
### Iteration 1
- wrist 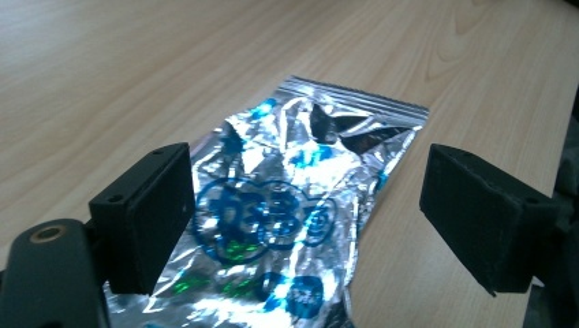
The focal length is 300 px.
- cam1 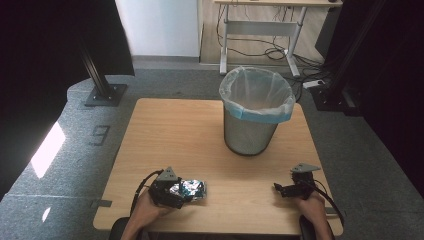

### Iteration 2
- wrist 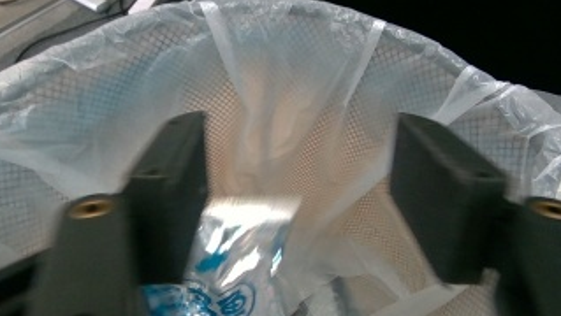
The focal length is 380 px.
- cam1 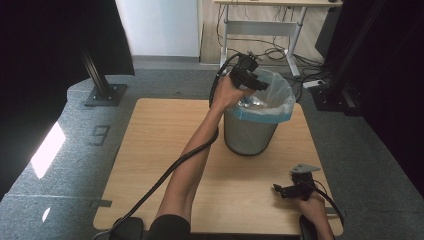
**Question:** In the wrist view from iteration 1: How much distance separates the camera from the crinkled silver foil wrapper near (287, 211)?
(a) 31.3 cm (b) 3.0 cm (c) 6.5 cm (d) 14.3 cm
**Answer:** d

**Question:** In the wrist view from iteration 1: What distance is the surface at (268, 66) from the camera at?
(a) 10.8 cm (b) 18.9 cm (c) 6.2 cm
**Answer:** b

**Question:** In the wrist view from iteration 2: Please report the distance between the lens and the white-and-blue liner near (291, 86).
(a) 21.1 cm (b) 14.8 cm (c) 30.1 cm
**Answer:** a

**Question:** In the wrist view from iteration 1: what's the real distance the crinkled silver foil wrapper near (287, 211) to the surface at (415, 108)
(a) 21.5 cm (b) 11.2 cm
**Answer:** b

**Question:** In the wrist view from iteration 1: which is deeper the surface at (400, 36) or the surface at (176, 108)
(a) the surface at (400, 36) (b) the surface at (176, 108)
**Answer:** a

